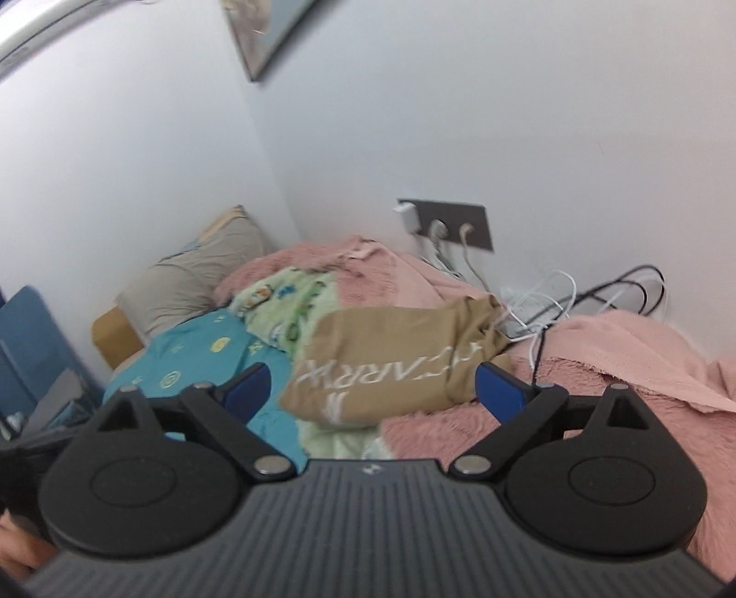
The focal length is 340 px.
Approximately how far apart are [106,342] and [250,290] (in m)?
0.807

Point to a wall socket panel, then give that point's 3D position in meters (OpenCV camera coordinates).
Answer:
[451, 223], at (0.152, -0.120, 0.650)

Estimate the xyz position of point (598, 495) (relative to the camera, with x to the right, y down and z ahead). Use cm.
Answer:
(3.8, 3.6, 4.1)

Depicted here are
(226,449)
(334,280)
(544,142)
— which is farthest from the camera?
(334,280)

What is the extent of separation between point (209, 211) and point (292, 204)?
1.256 ft

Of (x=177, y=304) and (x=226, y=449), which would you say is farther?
(x=177, y=304)

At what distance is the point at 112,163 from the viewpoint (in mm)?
1087

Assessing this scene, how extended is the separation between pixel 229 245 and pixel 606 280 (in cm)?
129.3

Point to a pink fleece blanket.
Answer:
[621, 368]

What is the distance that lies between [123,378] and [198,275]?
50.3cm

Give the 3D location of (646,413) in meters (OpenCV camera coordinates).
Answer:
(0.071, 0.033, 0.063)

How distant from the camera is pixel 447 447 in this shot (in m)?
0.245

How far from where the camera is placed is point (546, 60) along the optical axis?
12.31 inches

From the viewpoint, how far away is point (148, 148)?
116.0cm

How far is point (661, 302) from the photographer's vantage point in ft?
1.079

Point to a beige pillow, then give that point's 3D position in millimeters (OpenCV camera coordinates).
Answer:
(193, 272), at (-708, -52, 1213)

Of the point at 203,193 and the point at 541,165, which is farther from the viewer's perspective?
the point at 203,193

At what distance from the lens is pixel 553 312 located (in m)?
0.489

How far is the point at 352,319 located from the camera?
1.393ft

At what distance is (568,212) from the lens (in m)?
0.416
